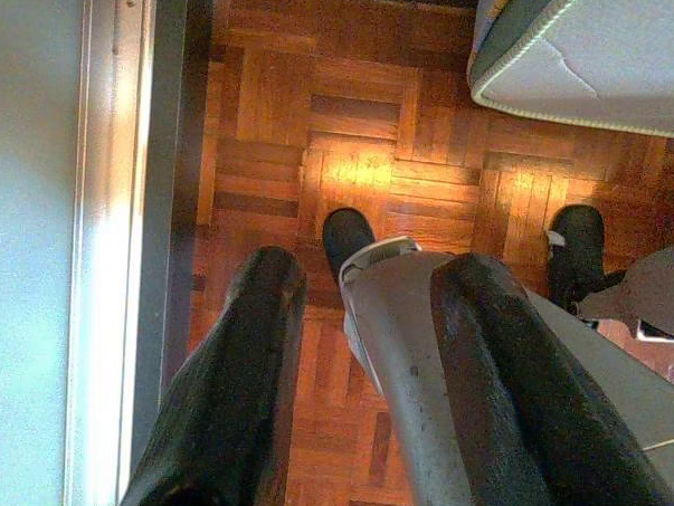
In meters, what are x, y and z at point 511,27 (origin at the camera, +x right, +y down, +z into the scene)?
(0.140, -0.182, 0.364)

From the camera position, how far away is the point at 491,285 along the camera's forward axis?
0.279 feet

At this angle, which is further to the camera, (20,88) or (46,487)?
(46,487)

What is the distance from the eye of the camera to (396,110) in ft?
2.015

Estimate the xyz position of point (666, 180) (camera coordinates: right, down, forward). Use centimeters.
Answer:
(45.5, -10.0, 62.4)

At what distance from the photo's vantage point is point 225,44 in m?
0.598

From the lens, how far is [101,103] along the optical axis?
48.0 cm

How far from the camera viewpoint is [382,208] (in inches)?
25.00

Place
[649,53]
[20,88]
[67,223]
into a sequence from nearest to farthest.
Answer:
[649,53] → [20,88] → [67,223]

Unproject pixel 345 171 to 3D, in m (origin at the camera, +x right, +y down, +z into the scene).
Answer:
(0.012, -0.112, 0.627)

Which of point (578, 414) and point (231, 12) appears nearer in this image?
point (578, 414)

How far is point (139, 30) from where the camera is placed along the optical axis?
48.8 centimetres

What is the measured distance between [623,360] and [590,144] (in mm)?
575

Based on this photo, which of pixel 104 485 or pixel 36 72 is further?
pixel 104 485

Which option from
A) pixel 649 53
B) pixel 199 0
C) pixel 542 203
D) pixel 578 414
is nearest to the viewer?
pixel 578 414

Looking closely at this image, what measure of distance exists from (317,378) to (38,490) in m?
0.349

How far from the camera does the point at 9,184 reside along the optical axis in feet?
1.251

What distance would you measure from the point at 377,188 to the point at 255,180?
168 mm

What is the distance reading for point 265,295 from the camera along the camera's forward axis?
0.265 feet

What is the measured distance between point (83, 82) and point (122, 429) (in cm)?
41.1

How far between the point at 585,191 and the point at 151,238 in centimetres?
57.4

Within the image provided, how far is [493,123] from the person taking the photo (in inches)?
24.30

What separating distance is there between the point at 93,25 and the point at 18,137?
154mm
